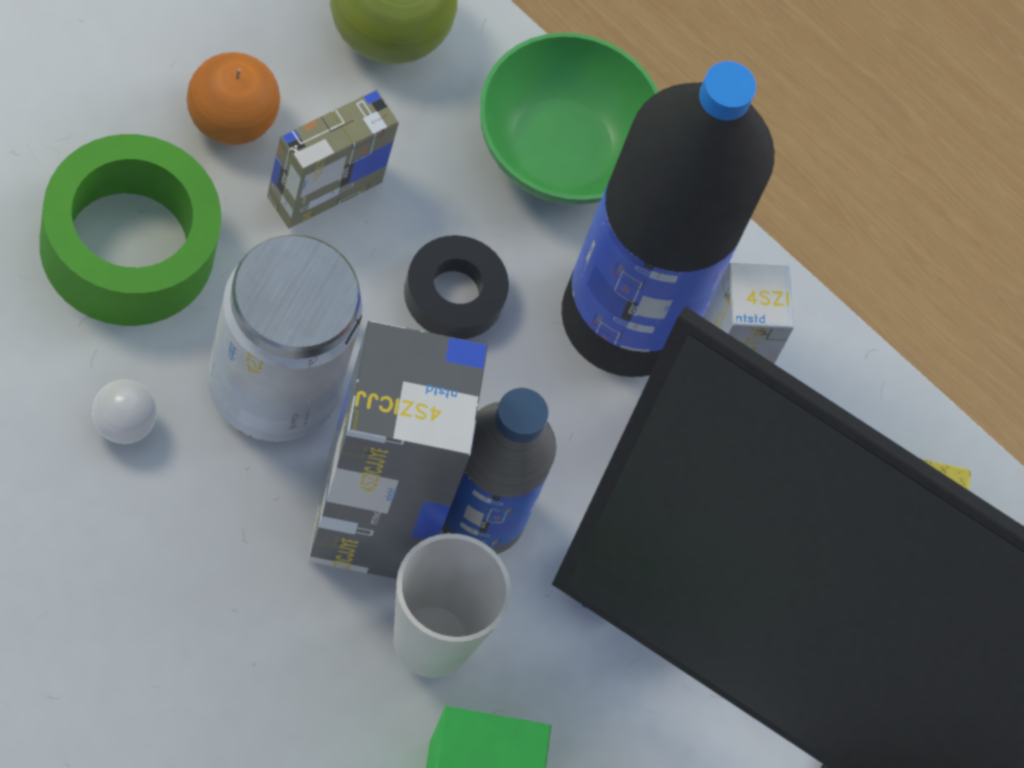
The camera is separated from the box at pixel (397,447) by seven feet.
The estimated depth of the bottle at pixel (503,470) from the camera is seven feet.
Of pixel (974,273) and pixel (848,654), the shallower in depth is pixel (848,654).
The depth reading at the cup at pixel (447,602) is eight feet.
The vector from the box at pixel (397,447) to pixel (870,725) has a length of one foot.
